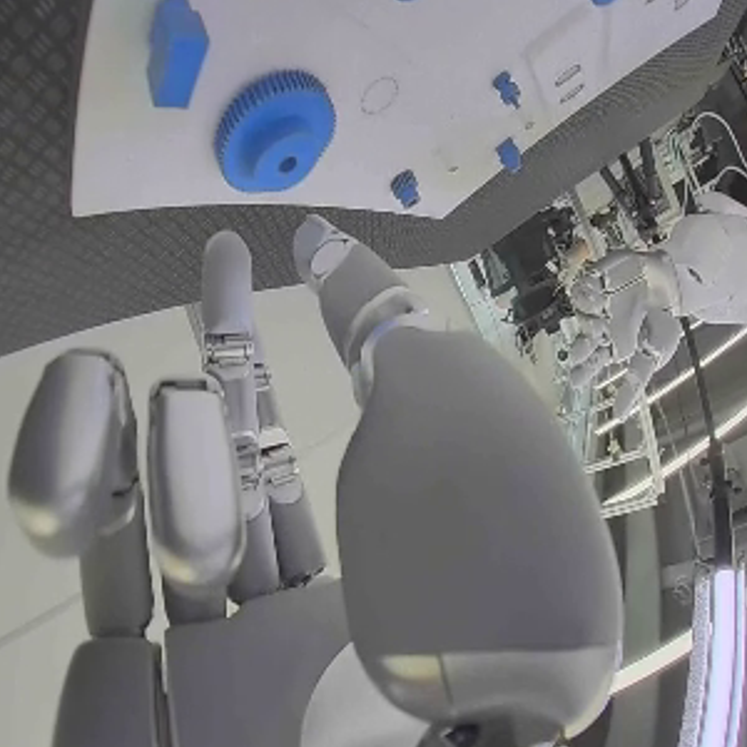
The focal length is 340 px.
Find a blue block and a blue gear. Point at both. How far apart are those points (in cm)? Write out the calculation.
Blue block: at (175, 36), depth ≈ 6.8 cm
Blue gear: at (280, 125), depth ≈ 13.1 cm
Offset across the image ≈ 2.5 cm
Depth offset = 13.1 - 6.8 = 6.3 cm
Straight-line distance = sqrt(offset across the image^2 + depth offset^2) = sqrt(2.5^2 + 6.3^2) = 6.8 cm
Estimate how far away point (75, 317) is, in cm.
19.9
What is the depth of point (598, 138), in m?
0.343
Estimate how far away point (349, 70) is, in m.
0.136
